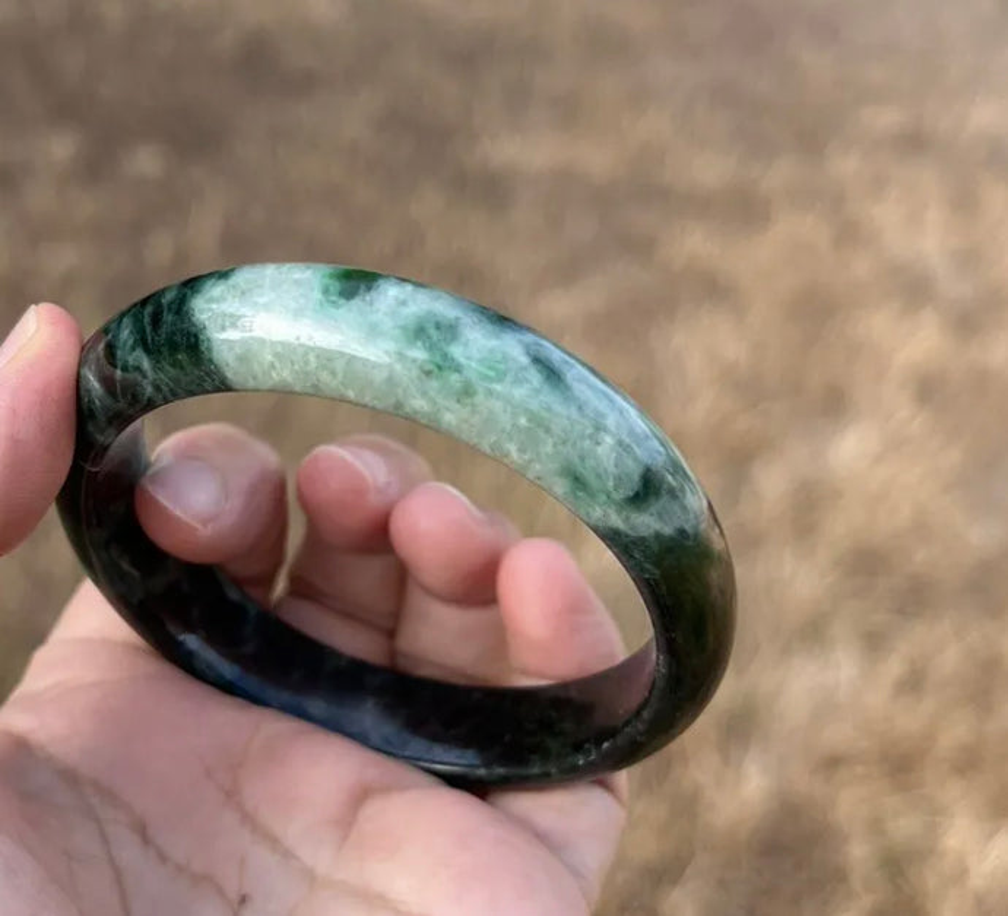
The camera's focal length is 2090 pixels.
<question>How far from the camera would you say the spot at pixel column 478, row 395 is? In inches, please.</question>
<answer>Approximately 8.0 inches</answer>
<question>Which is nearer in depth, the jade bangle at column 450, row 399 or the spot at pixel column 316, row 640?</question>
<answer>The jade bangle at column 450, row 399</answer>
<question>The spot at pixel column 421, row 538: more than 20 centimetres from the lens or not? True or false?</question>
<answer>True</answer>
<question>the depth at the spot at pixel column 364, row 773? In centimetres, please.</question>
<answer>Approximately 25.1 centimetres</answer>
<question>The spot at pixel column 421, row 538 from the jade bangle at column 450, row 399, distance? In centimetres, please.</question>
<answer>Approximately 6.4 centimetres</answer>
